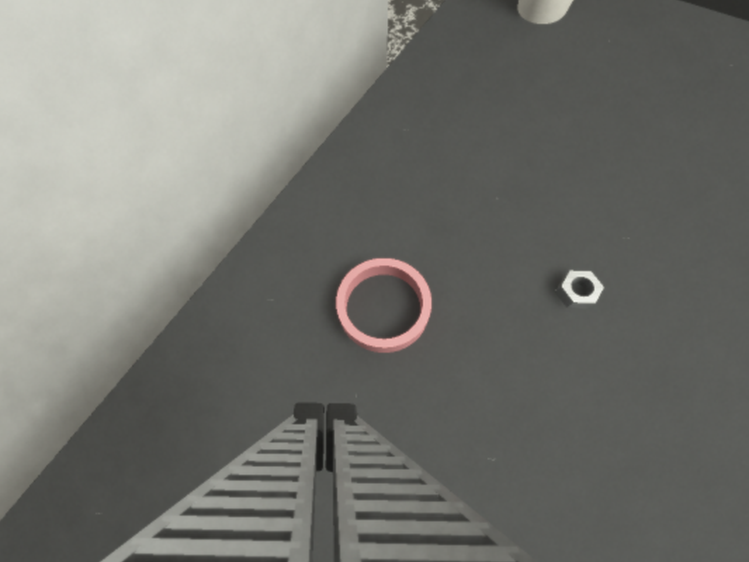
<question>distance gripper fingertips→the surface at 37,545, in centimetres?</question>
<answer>42.6cm</answer>
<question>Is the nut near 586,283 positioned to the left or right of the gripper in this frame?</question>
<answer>Right</answer>
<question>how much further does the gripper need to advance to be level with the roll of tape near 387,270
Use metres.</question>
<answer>0.304m</answer>
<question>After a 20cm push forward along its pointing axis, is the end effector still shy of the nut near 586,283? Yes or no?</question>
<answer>Yes</answer>
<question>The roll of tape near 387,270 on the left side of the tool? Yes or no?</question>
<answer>No</answer>
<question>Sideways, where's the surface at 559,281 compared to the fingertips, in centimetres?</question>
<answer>23.3cm right</answer>
